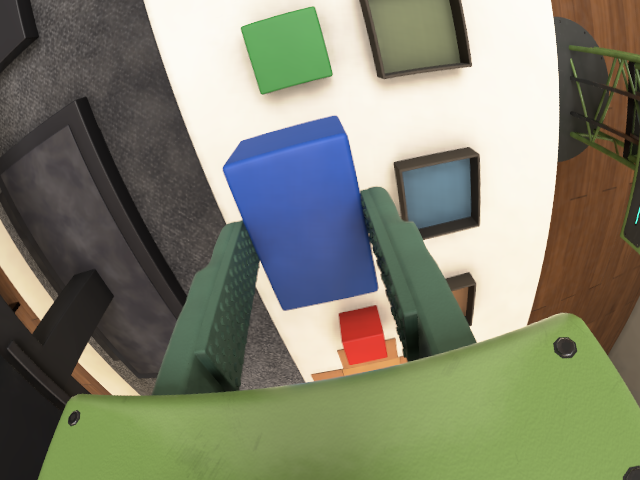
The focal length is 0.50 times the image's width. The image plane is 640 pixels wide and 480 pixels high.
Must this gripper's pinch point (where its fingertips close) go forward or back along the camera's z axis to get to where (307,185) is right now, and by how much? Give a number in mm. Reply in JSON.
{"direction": "back", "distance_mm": 23}

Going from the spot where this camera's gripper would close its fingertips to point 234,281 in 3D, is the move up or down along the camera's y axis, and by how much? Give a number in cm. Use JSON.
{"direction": "down", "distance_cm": 2.5}

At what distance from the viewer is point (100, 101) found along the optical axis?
10.43 inches

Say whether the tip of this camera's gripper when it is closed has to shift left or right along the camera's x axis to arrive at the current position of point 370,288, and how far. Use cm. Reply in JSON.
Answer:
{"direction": "right", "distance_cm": 3.0}

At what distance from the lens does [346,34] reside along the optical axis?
0.254 meters

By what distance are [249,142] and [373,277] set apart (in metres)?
0.085

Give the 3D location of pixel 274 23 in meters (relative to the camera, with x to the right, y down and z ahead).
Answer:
(-0.038, -0.179, 0.222)

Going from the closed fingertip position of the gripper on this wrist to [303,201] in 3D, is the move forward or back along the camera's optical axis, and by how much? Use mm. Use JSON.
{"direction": "back", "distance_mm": 19}

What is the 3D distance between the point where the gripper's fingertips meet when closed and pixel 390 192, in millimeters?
219

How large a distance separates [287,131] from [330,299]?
0.082 m

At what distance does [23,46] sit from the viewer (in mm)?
202

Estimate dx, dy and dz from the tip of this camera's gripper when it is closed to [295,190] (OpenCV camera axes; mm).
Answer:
(-4, -8, -22)

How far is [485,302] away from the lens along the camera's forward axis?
44.9 cm

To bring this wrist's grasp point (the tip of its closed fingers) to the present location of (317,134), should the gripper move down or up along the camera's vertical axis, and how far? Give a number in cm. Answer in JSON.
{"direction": "up", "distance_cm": 3.0}

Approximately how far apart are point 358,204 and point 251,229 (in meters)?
0.046

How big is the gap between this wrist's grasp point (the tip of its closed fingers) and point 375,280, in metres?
0.045

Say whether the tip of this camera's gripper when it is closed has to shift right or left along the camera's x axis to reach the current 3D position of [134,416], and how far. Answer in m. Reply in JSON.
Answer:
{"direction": "left", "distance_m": 0.029}

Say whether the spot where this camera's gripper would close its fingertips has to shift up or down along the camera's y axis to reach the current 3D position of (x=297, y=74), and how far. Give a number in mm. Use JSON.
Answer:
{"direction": "up", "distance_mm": 129}

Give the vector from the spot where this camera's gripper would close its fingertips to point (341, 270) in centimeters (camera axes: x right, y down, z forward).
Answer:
(1.6, 2.5, 0.0)

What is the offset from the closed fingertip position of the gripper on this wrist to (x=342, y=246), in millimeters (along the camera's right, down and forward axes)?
(16, 14, -7)
